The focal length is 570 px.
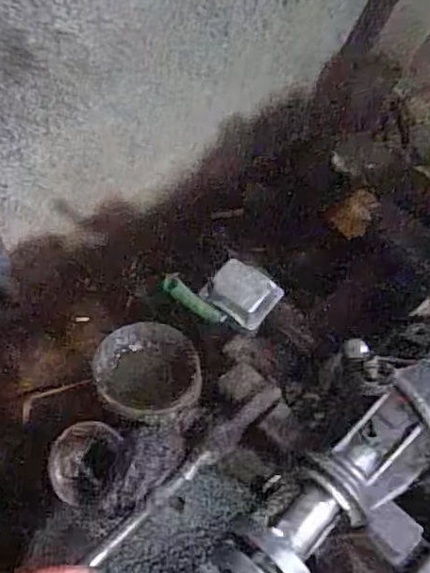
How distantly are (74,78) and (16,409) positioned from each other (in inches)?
30.07

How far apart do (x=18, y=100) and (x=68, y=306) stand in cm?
60.2

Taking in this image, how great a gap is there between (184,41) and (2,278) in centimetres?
61.4

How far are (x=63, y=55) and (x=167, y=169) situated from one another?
485 millimetres

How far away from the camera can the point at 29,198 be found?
1.16 metres

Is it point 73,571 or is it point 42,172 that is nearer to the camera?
point 73,571

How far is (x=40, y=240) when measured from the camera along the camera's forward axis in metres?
1.28

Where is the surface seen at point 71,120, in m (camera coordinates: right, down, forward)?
(-0.276, -0.319, 1.069)

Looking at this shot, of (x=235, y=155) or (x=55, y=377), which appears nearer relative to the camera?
(x=55, y=377)

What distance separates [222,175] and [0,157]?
0.66 metres

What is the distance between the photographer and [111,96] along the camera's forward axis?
3.608ft

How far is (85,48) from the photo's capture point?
3.188 ft

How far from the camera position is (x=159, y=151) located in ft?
4.35

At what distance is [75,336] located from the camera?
4.576ft

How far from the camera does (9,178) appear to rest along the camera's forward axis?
3.532 feet

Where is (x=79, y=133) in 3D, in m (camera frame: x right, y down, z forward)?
(-0.270, -0.305, 1.112)

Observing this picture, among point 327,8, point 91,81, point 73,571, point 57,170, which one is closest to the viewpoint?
point 73,571

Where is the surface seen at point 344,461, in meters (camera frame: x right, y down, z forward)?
(0.113, 0.155, 0.525)

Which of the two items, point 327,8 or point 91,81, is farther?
point 327,8

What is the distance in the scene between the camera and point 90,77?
1.02 metres

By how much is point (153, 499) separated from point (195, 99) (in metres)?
0.95

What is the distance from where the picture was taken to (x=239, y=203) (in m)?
1.56

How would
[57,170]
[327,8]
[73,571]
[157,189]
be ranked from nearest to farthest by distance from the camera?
[73,571]
[57,170]
[327,8]
[157,189]
